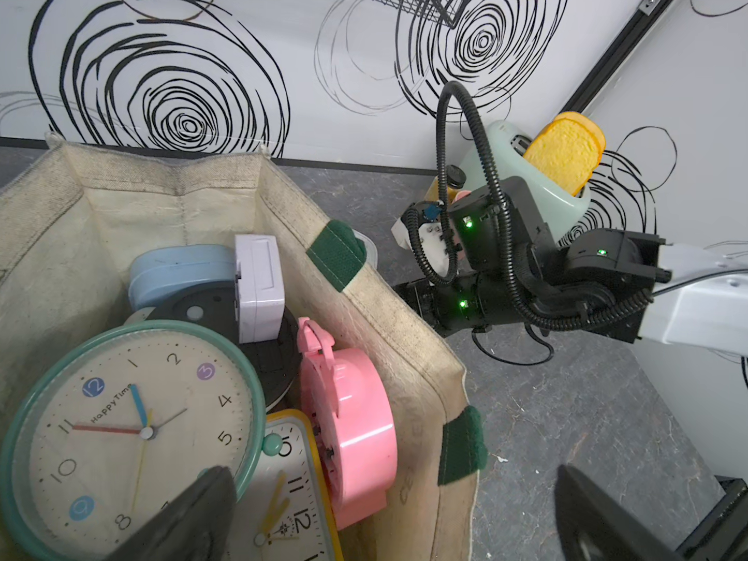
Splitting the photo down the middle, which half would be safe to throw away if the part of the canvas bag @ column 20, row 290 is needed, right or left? right
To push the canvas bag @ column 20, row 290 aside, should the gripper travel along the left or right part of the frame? left
